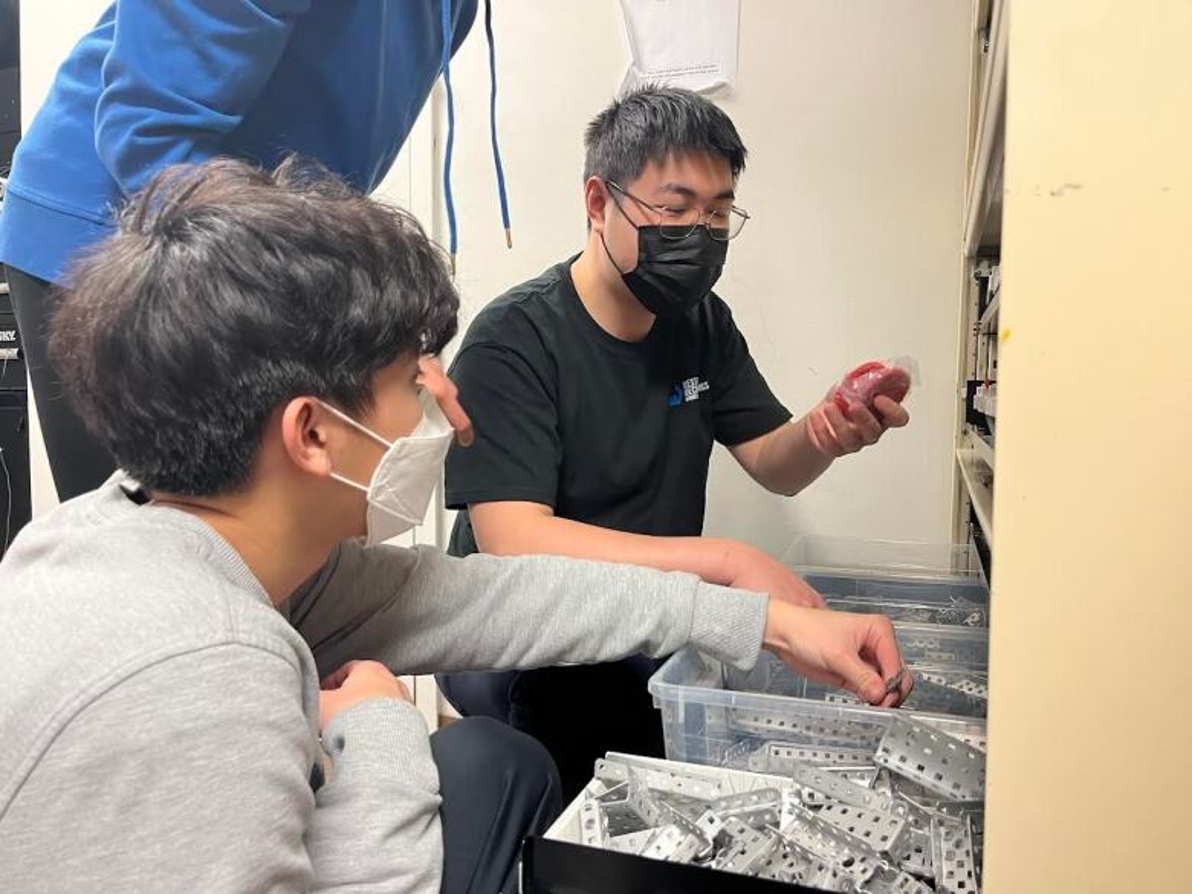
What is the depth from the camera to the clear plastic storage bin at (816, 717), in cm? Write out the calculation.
Edge pixels: (655, 706), (984, 725)
Physical size across the view ≈ 29.7 cm
Size in pixels = √((984 - 655)² + (725 - 706)²) = 330 px
Focal length ≈ 920 px
Distance = focal length × physical size / size in pixels = 920 × 29.7 / 330 = 82.8 cm
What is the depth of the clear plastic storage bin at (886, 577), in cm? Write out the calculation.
Edge pixels: (788, 564), (983, 575)
Physical size across the view ≈ 28.0 cm
Size in pixels = √((983 - 788)² + (575 - 564)²) = 195 px
Distance = focal length × physical size / size in pixels = 920 × 28.0 / 195 = 132.1 cm
